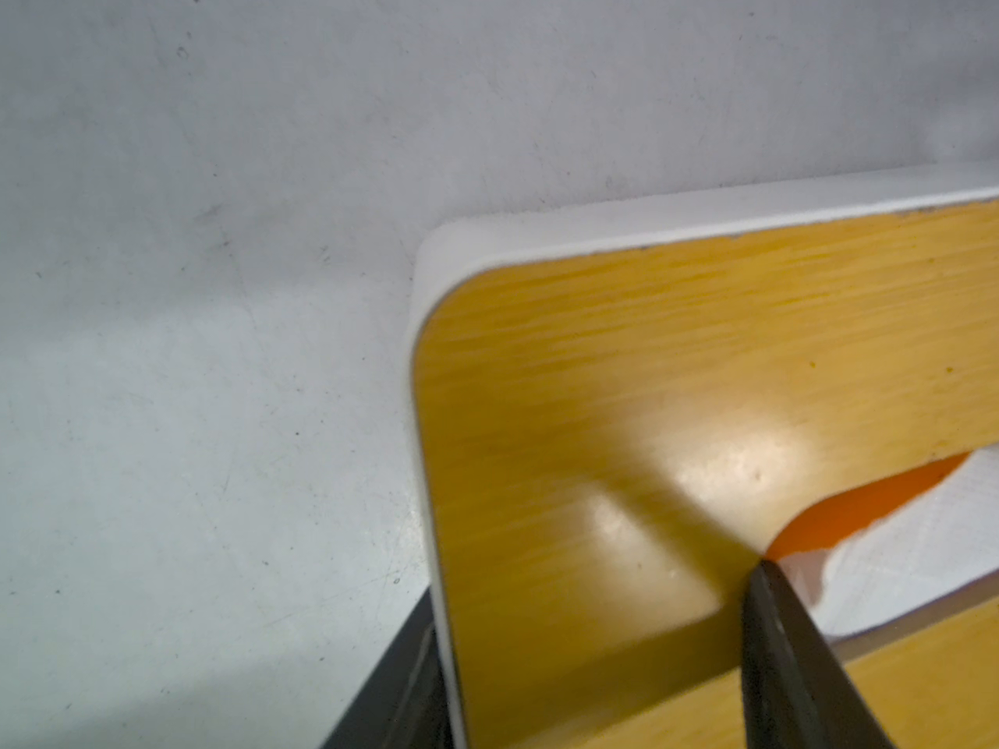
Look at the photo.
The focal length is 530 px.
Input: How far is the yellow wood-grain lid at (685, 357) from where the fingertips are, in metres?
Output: 0.052
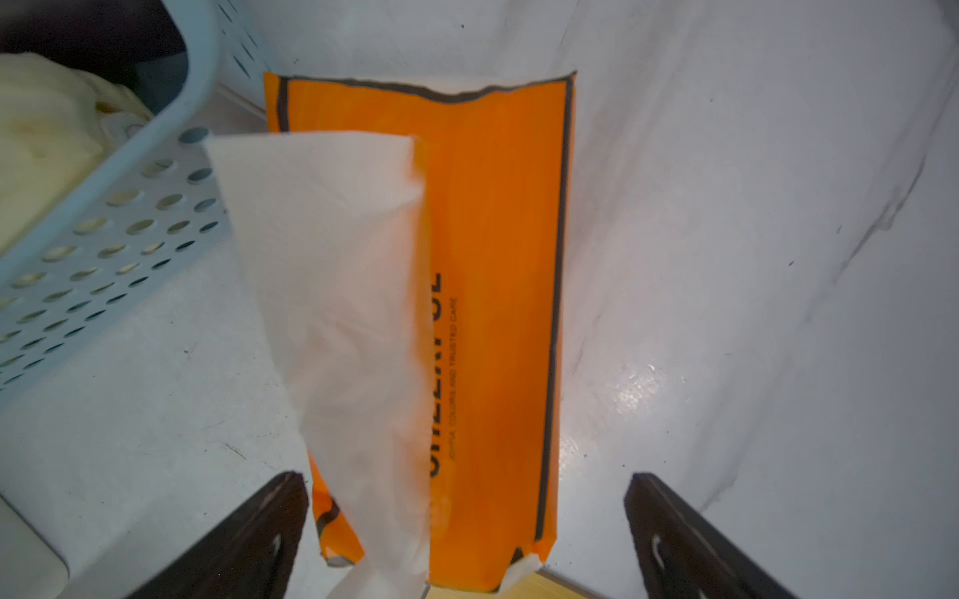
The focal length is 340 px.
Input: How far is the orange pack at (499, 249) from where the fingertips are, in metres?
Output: 0.064
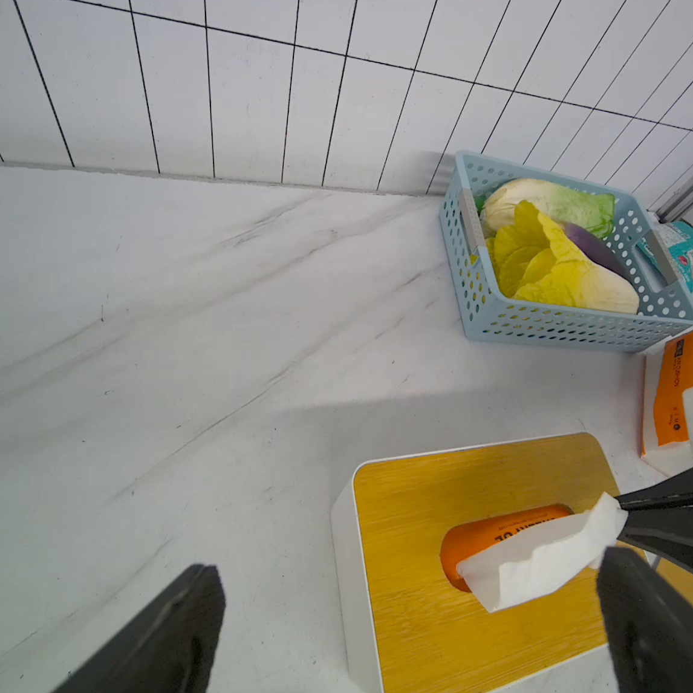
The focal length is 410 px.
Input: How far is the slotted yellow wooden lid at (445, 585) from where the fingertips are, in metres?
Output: 0.173
